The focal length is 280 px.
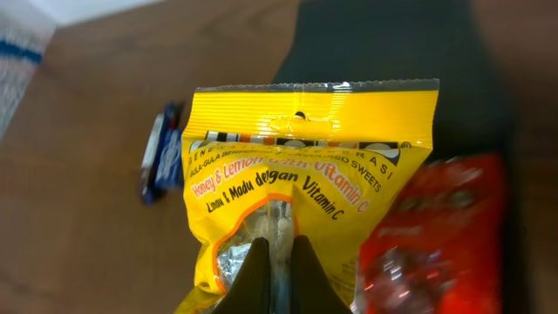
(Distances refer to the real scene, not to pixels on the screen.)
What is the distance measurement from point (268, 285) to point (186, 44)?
484mm

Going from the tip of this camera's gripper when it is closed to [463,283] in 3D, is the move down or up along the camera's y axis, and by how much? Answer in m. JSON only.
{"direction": "down", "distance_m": 0.042}

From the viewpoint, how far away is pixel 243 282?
67 mm

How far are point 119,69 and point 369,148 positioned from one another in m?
0.56

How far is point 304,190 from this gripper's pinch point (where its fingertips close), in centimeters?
2.5

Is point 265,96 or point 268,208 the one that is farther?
point 265,96

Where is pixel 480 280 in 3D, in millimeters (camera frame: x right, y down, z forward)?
(124, 76, 170)

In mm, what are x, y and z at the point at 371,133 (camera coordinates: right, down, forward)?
(40, -10, 119)

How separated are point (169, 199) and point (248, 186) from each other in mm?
301

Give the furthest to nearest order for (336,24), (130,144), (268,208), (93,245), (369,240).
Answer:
(130,144) → (93,245) → (336,24) → (369,240) → (268,208)

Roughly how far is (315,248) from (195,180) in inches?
2.23

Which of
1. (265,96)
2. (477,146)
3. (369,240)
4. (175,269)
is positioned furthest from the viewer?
(175,269)

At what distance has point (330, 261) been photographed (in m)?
0.11

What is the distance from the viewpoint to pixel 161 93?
0.46m

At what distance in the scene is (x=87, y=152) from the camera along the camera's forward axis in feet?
1.58

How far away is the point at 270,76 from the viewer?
0.38 meters

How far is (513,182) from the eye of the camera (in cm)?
23.3

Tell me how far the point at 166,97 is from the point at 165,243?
22.6cm

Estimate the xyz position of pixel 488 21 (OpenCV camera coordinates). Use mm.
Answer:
(217, -137, 286)

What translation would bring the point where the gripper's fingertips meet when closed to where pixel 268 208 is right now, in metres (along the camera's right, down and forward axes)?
(-0.003, -0.016, 0.005)

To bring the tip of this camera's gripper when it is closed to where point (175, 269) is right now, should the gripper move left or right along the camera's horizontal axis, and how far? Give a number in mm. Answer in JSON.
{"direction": "left", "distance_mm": 119}

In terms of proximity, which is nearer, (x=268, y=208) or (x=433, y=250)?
(x=268, y=208)

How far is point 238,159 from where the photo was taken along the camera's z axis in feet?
0.37

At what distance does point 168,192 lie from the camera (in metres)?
0.38

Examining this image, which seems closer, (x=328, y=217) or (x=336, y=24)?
(x=328, y=217)

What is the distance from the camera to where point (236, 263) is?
102 mm

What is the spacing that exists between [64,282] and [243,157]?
44.4 cm
